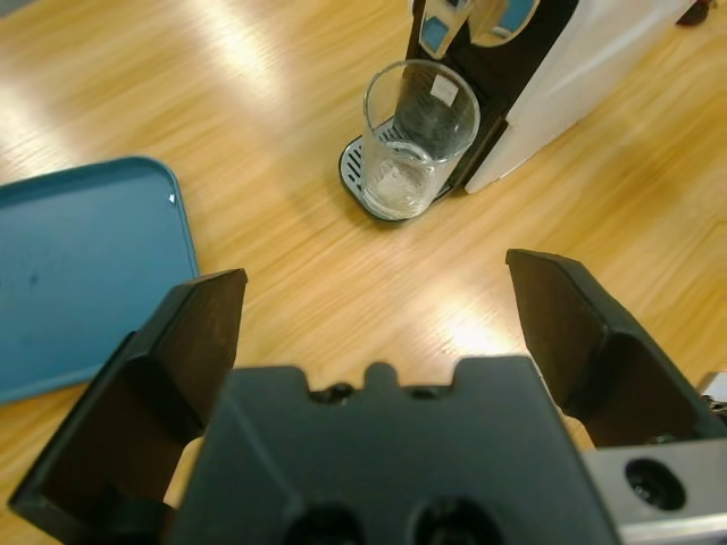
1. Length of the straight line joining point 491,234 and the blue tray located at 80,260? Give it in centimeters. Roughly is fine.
The distance is about 35 cm.
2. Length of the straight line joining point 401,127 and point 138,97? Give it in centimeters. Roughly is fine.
The distance is about 24 cm.
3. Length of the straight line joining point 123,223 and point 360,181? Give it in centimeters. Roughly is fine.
The distance is about 20 cm.
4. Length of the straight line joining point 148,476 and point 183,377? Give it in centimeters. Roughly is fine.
The distance is about 2 cm.
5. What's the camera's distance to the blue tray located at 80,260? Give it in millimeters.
The depth is 262 mm.
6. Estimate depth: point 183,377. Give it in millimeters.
Around 81 mm.
